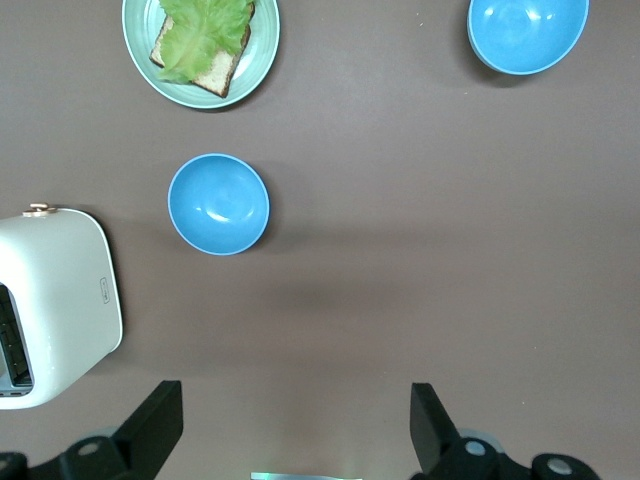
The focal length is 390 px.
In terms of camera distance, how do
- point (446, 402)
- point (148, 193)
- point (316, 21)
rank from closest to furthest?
1. point (316, 21)
2. point (148, 193)
3. point (446, 402)

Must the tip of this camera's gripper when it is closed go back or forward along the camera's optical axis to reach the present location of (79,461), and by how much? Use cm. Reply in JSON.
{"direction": "back", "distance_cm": 6.6}

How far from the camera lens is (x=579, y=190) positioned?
0.539 metres

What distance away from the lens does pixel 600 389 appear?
2.001 ft

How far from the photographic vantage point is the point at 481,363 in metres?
0.607

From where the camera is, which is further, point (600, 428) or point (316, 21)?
point (600, 428)

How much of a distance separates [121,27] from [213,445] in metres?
0.657

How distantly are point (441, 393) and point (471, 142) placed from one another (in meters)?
0.391

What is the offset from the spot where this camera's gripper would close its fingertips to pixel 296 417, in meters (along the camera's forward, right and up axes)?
(0.477, -0.034, -0.226)

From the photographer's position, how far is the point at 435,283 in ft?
1.898

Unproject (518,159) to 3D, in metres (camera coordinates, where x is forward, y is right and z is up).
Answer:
(0.532, 0.270, 0.117)

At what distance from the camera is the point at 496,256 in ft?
1.855

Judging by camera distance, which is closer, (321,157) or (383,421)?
(321,157)

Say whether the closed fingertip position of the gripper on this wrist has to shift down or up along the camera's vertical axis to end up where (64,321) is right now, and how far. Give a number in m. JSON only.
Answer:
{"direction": "down", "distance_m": 0.032}

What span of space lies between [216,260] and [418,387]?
1.581 feet

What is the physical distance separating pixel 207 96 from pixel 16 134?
0.287 metres

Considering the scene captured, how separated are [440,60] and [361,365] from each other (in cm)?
45.7

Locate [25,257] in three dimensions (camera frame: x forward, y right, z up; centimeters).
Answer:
(42.5, -33.0, -1.5)

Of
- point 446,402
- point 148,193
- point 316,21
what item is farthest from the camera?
point 446,402

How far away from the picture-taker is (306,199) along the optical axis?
0.556m

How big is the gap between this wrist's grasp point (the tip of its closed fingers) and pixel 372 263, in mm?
420

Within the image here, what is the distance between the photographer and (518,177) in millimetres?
538

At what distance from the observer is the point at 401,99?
52.0 cm

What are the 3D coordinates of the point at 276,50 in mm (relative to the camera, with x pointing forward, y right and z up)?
(511, -62, 257)

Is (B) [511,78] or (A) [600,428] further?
(A) [600,428]

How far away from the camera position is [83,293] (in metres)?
0.508

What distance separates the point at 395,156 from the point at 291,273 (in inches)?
8.92
